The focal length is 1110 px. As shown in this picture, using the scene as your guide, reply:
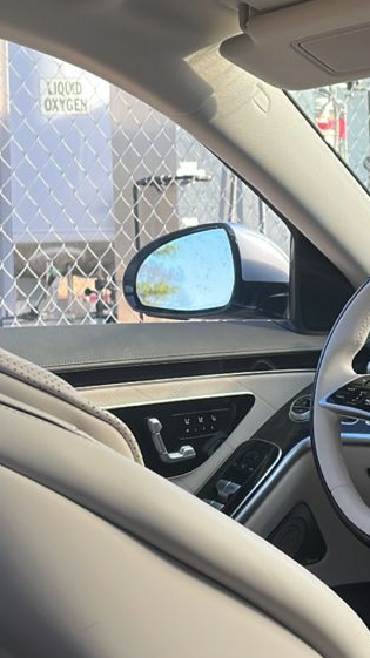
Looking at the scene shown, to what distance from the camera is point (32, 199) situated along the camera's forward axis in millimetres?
3026

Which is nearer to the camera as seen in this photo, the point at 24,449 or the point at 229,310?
the point at 24,449

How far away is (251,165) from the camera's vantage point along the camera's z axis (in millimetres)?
2666

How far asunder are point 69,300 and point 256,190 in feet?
1.90

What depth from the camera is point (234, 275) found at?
2.85m

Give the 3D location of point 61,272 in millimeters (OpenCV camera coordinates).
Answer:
(-331, -152, 2988)

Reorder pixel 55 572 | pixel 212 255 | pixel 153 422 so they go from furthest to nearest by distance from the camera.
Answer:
1. pixel 212 255
2. pixel 153 422
3. pixel 55 572

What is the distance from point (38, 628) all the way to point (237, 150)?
196 centimetres

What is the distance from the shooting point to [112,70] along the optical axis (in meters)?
2.55

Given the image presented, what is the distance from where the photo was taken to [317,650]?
0.92 m

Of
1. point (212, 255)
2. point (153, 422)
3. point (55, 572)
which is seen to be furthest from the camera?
point (212, 255)

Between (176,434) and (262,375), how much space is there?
28 centimetres

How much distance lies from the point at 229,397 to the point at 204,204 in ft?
2.87

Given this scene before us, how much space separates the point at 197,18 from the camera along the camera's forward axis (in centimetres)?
251

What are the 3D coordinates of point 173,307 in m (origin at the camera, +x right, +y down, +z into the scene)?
(-0.03, -0.05, 2.77)

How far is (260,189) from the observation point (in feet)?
8.94

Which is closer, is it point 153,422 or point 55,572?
point 55,572

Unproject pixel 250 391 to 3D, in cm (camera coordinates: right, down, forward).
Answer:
(15, 14, 259)

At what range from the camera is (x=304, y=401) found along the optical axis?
2.57m

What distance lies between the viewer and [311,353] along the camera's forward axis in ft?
9.00

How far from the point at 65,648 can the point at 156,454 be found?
1605 mm

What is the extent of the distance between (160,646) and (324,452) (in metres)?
1.36

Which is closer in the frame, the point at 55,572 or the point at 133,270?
the point at 55,572
